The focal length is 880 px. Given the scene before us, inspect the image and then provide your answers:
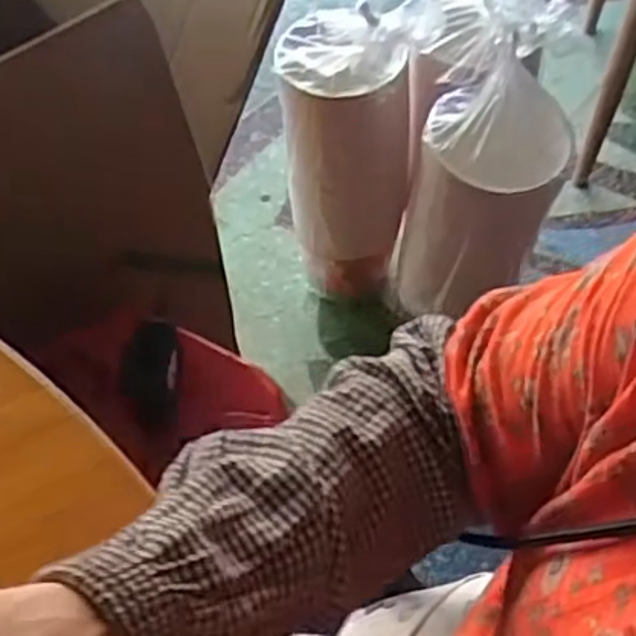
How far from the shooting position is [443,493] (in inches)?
15.21

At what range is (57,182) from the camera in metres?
0.867

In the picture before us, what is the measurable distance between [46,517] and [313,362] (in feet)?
2.980

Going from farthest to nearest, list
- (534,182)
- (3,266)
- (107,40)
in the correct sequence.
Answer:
(534,182) → (3,266) → (107,40)

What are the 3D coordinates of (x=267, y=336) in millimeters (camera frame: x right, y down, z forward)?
(-79, 29, 1365)

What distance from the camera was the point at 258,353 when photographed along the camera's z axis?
1.331 meters

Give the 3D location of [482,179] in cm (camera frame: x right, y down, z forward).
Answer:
(18.1, -15.2, 98.6)

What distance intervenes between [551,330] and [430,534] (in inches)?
4.44

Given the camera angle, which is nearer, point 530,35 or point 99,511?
point 99,511

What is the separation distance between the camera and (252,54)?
0.895 metres

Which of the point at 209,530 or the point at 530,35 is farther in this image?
the point at 530,35

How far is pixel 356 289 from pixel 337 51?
421 mm

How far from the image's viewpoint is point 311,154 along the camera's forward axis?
118.7cm

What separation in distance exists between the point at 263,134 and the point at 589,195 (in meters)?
0.581

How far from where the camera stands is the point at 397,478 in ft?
1.235

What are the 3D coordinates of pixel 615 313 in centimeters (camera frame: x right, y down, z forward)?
(10.4, -0.1, 31.3)

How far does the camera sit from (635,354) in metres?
0.296

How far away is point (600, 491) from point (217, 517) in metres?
0.139

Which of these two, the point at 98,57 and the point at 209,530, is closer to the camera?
the point at 209,530

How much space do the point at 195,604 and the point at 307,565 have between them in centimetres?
5.7

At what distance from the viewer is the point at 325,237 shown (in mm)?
1275

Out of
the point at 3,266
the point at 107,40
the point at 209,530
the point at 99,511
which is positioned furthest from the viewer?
the point at 3,266

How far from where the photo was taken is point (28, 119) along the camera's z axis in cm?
80.3
